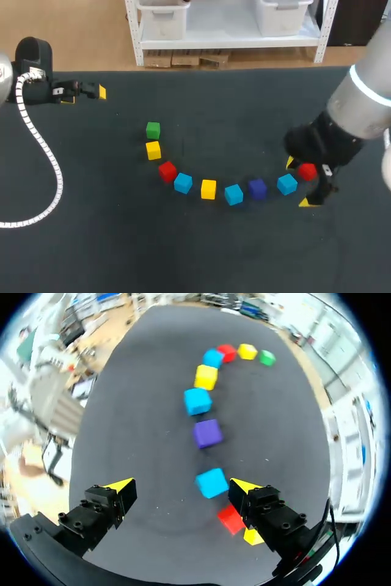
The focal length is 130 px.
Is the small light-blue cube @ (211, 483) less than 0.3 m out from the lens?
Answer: yes
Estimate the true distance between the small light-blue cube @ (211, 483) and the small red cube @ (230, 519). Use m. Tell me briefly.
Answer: Around 0.058 m.
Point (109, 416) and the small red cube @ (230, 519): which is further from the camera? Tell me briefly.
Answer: Point (109, 416) sits farther back.
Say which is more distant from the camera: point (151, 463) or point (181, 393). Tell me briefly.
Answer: Point (181, 393), it's more distant.
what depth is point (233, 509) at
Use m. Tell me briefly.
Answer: It's about 0.148 m away.
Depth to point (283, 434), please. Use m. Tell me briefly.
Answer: Its depth is about 0.206 m.
